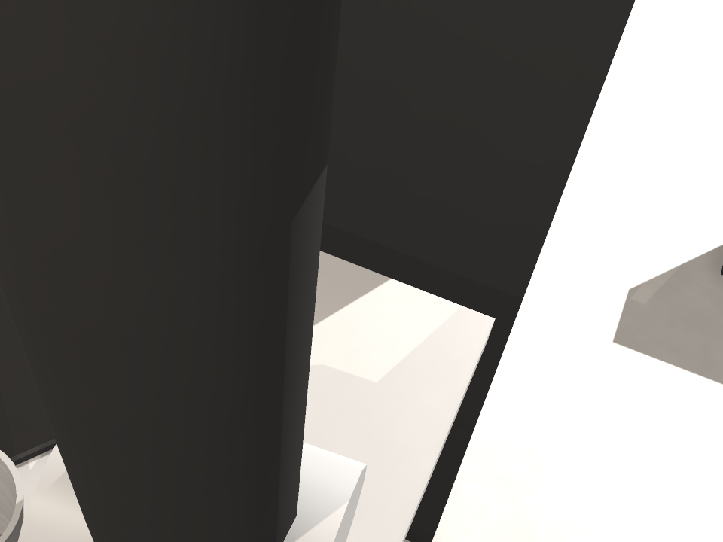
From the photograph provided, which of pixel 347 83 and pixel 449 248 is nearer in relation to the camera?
pixel 347 83

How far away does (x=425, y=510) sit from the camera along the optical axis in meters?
1.27

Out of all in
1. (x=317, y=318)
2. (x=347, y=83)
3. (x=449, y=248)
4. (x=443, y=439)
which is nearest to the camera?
(x=443, y=439)

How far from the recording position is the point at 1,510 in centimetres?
52.9

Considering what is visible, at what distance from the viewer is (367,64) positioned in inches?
33.74

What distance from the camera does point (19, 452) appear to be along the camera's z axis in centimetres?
61.9

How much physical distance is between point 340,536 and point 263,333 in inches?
8.11

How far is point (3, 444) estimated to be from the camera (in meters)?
0.62

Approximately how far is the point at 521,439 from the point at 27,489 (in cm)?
94.2

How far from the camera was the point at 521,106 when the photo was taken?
2.719 ft

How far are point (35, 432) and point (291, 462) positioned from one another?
0.33 m

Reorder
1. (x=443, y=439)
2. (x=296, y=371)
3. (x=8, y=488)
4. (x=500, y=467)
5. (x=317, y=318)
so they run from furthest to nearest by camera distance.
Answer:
(x=500, y=467) > (x=317, y=318) > (x=443, y=439) > (x=8, y=488) > (x=296, y=371)

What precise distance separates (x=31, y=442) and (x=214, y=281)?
44.4 cm

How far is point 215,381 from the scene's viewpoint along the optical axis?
257 millimetres

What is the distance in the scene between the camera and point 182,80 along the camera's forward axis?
0.17 metres

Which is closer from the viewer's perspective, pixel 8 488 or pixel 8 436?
pixel 8 488

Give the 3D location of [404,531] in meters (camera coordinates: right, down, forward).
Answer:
(0.025, 0.150, 0.627)

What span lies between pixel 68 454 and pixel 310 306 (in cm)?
9.0

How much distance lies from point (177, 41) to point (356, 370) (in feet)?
1.78

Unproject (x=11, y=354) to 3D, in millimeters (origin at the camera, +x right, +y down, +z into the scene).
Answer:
(-213, 51, 662)

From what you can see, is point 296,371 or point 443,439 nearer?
point 296,371

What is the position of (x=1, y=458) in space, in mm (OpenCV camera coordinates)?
(-165, 86, 497)

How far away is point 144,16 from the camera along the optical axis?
15.8cm
